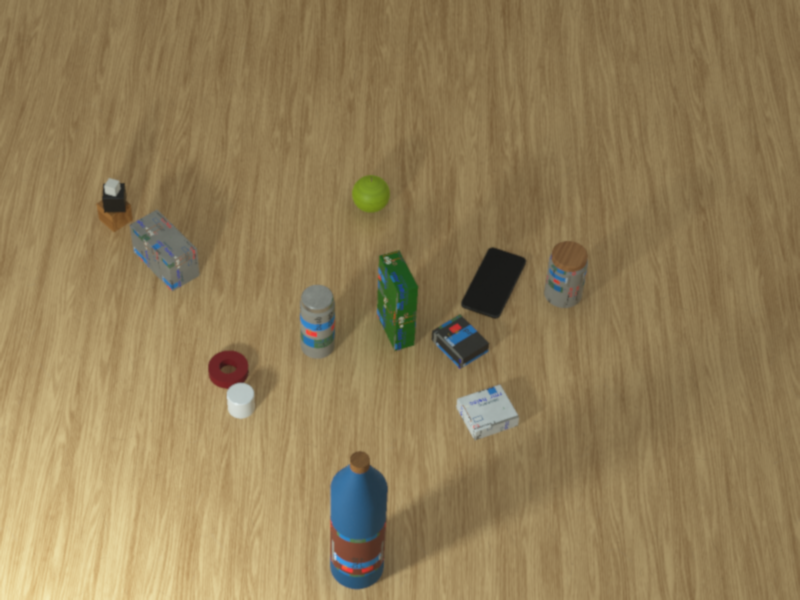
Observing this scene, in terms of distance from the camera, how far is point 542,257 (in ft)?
10.05

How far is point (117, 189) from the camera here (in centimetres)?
300.7

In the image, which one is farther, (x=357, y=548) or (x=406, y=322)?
(x=406, y=322)

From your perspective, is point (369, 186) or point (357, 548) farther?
point (369, 186)

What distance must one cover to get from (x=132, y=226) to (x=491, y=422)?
2.518 feet

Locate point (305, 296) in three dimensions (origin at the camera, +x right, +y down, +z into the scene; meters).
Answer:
(-0.165, -0.006, 2.793)

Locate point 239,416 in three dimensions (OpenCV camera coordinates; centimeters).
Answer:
(-28.0, 20.3, 279.4)

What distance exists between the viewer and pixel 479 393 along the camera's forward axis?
9.246 ft

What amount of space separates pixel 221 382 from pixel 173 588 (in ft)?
1.33

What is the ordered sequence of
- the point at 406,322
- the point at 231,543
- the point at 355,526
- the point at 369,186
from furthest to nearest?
1. the point at 369,186
2. the point at 406,322
3. the point at 231,543
4. the point at 355,526

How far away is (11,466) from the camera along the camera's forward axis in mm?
2720

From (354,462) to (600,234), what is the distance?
3.067 feet

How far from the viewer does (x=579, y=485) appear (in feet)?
8.98

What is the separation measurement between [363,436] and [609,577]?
0.49 m

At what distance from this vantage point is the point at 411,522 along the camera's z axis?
2677mm

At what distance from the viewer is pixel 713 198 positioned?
3.18 m

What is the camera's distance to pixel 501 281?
3.01 metres

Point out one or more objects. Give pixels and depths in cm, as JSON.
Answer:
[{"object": "box", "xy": [487, 412], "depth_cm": 279.3}]
